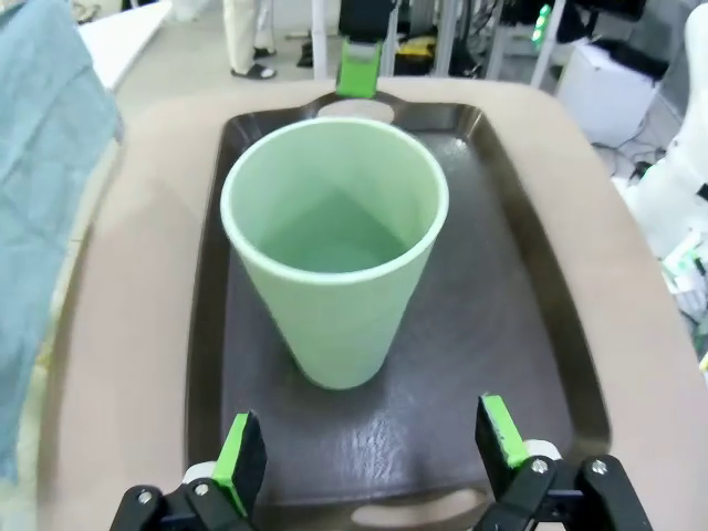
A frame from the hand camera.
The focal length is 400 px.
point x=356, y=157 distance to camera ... 18.6 centimeters
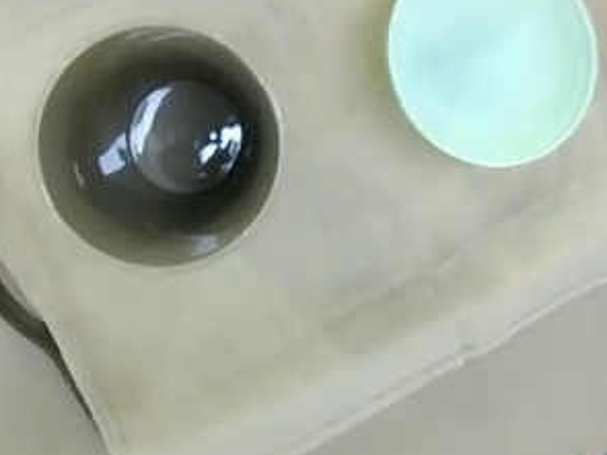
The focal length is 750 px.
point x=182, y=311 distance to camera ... 41.4 centimeters
